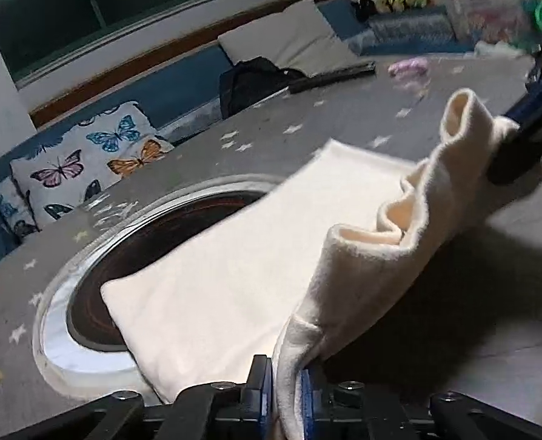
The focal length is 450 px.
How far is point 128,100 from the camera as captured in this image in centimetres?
191.8

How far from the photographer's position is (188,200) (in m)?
0.532

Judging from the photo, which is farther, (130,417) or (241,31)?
(241,31)

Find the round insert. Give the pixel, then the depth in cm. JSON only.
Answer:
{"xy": [89, 310], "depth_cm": 39.9}

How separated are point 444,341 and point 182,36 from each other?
8.794ft

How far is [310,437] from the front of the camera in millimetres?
101

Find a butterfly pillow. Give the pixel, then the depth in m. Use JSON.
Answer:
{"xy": [83, 171], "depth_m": 1.572}

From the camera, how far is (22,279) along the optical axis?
522mm

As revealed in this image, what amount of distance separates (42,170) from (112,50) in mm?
1148

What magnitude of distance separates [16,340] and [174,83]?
179.6 cm

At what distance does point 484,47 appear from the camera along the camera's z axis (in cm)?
163.7

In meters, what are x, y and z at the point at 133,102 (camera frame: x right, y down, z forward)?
(-0.593, -0.514, 1.839)

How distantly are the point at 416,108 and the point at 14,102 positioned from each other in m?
1.900

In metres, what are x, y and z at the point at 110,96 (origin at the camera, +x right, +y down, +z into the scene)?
(-0.725, -0.565, 1.899)

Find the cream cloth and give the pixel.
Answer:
(259, 268)

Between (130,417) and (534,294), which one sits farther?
(534,294)

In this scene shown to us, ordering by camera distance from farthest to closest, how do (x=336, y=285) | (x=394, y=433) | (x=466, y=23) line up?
(x=466, y=23) → (x=336, y=285) → (x=394, y=433)

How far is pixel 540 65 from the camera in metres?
0.187

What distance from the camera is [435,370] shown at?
8.30 inches

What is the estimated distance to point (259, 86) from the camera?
1.940 metres
